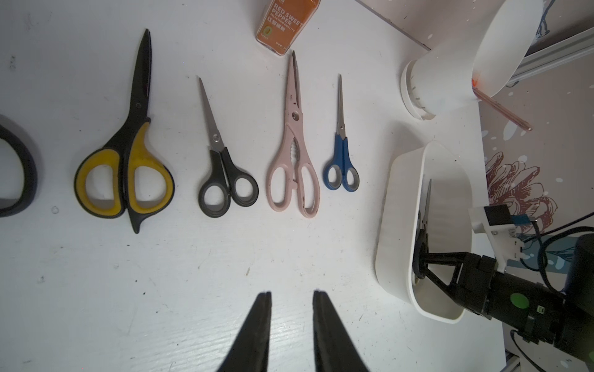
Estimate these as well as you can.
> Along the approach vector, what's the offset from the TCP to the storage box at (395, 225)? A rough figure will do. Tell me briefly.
Around 19cm forward.
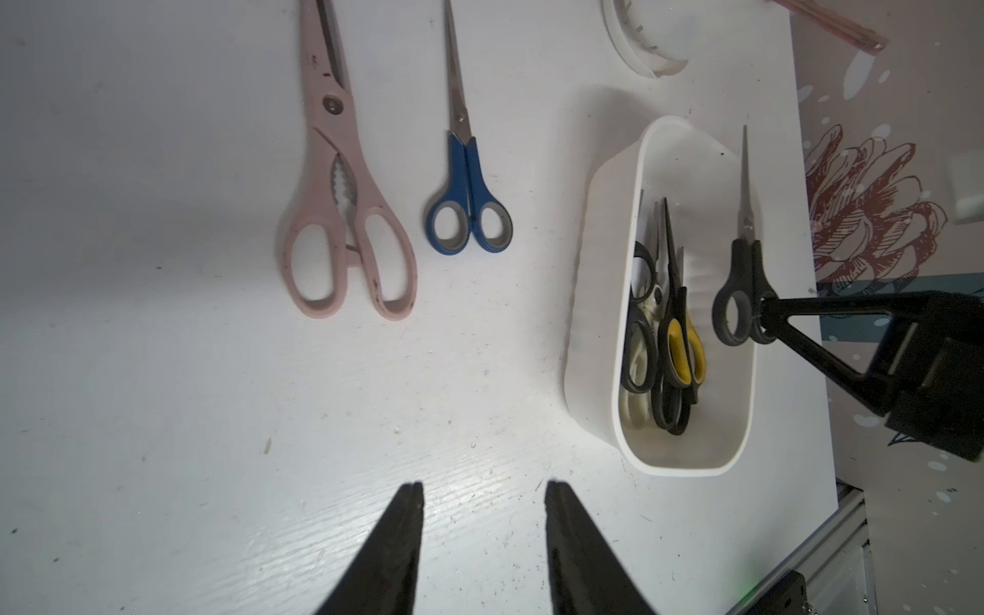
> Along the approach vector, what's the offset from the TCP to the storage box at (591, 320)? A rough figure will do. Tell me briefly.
Around 16cm forward.
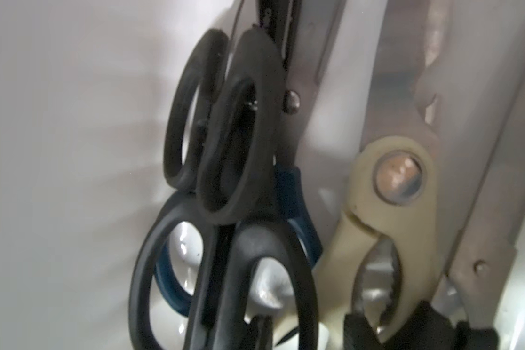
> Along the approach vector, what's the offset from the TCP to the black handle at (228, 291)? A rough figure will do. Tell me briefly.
Around 1cm forward.
